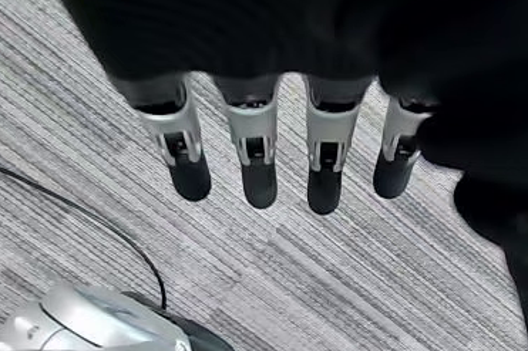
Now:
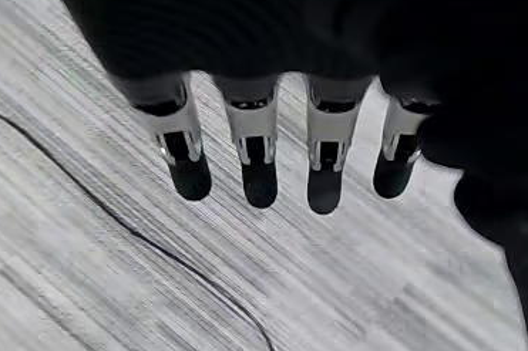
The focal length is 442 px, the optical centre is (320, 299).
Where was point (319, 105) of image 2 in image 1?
on the gripper
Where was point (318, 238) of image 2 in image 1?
hidden
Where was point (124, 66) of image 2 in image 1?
on the gripper
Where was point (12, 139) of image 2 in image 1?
out of view
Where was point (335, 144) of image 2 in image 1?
on the gripper
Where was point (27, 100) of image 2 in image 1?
out of view
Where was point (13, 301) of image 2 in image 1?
out of view
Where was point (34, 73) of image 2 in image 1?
out of view
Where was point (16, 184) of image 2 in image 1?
out of view
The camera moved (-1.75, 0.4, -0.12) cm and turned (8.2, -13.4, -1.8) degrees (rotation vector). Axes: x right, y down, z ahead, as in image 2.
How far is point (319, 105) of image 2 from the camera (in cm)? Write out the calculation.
In image 1: it moves with the camera, so can't triangulate
Depth by eye: about 12.4 cm
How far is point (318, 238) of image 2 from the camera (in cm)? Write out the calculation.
In image 1: hidden, so can't triangulate
Depth by eye: about 63.5 cm
